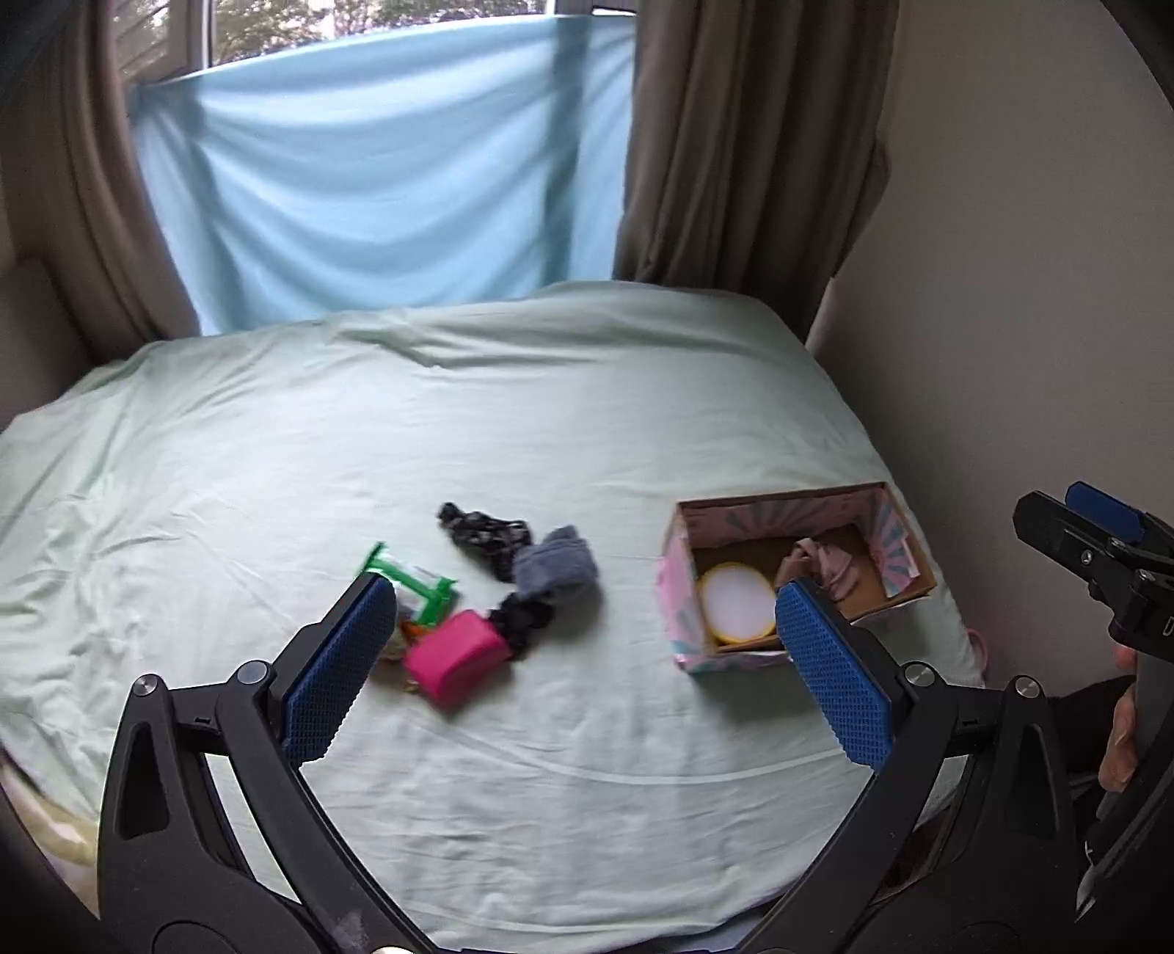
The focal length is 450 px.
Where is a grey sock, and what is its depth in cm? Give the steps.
Position in the image: (556, 568)
Endpoints: (515, 583), (589, 552)
Size in the image = √((589 - 515)² + (583 - 552)²) = 80 px
Actual size ≈ 9.3 cm
Depth = focal length × actual size / size in the image = 450 × 9.3 / 80 = 52.3 cm
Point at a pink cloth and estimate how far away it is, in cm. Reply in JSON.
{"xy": [821, 561], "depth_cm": 49.9}
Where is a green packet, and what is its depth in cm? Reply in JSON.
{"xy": [425, 594], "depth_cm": 49.5}
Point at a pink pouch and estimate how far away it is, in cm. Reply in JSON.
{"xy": [462, 650], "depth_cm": 43.2}
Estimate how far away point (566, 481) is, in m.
0.651
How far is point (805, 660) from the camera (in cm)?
8.9
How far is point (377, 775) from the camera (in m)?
0.350
